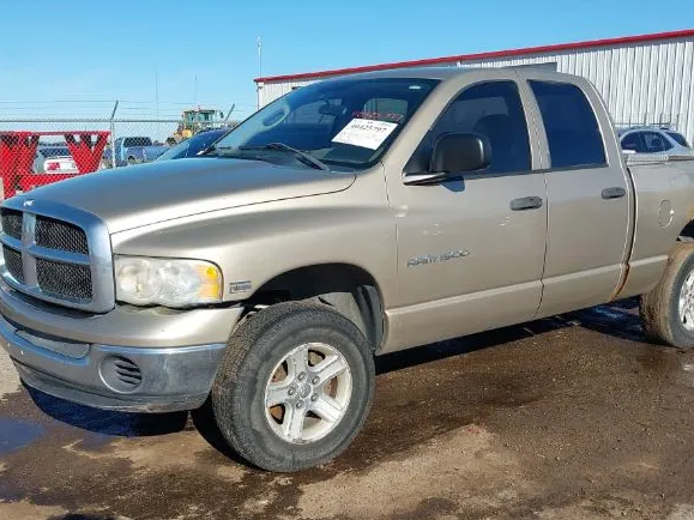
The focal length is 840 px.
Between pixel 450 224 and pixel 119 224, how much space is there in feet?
6.00

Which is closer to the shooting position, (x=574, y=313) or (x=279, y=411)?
(x=279, y=411)

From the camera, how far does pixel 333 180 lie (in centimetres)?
423

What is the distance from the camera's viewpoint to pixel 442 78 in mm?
4979

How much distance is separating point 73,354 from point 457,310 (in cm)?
212

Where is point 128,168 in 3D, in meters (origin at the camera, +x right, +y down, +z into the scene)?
(-1.22, -0.51, 4.64)

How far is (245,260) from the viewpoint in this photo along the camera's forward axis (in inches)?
149

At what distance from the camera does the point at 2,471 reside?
13.7 ft

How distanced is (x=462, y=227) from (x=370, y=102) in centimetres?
93

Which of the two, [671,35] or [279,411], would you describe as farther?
[671,35]

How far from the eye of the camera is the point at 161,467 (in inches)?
167

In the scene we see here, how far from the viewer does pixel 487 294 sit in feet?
16.1

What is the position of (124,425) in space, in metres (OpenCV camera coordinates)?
(-1.32, 0.98, 4.87)

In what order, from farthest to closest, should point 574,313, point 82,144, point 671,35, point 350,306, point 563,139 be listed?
point 671,35 → point 82,144 → point 574,313 → point 563,139 → point 350,306

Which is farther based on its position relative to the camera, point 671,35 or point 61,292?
point 671,35

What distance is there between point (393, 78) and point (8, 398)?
3215 mm

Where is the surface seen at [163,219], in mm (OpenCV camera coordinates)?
(-829, -182, 3758)

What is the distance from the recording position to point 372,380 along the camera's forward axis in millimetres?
4346

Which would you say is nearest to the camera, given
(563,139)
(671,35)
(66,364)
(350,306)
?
(66,364)

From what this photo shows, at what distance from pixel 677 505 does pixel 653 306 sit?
2.72m

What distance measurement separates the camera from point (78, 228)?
3.79 meters

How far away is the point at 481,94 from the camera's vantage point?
201 inches

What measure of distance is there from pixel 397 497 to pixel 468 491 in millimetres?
347
